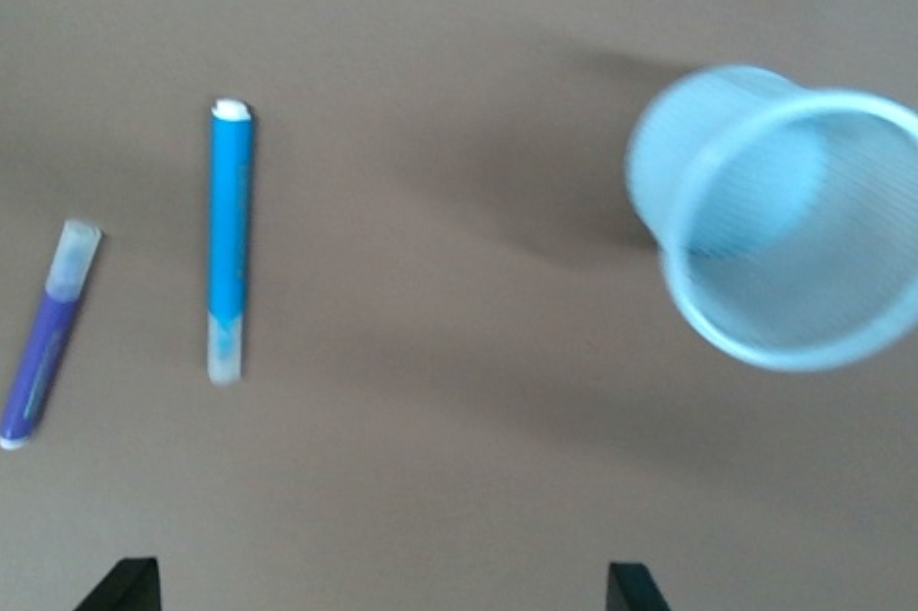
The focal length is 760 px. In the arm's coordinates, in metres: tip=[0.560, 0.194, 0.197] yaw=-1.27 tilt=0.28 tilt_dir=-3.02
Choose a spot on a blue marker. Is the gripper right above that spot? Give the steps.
Blue marker: at (231, 116)
Where the gripper would land: (435, 271)
Error right in the picture: about -0.082 m
Error up in the picture: about 0.072 m
Picture right, in the arm's axes = (cos(yaw), sin(yaw)) = (cos(-1.27), sin(-1.27)) = (0.296, -0.955)
Picture up, in the arm's axes = (-sin(yaw), cos(yaw)) = (0.955, 0.296)
Move = error right * picture right + error up * picture up = -0.082 * (0.296, -0.955) + 0.072 * (0.955, 0.296) = (0.044, 0.100) m
New position = tip + move = (0.560, 0.194) + (0.044, 0.100) = (0.604, 0.294) m
Distance to move = sqrt(0.044^2 + 0.100^2) = 0.109 m
Lined up (within 0.02 m)? 0.109 >= 0.02, so no
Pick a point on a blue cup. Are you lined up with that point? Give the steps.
Blue cup: at (805, 212)
Where the gripper would land: (435, 271)
Error right in the picture: about 0.159 m
Error up in the picture: about 0.029 m
Picture right, in the arm's axes = (cos(yaw), sin(yaw)) = (cos(-1.27), sin(-1.27)) = (0.296, -0.955)
Picture up, in the arm's axes = (-sin(yaw), cos(yaw)) = (0.955, 0.296)
Move = error right * picture right + error up * picture up = 0.159 * (0.296, -0.955) + 0.029 * (0.955, 0.296) = (0.075, -0.143) m
New position = tip + move = (0.560, 0.194) + (0.075, -0.143) = (0.635, 0.051) m
Distance to move = sqrt(0.075^2 + (-0.143)^2) = 0.161 m
Lined up (within 0.02 m)? 0.161 >= 0.02, so no
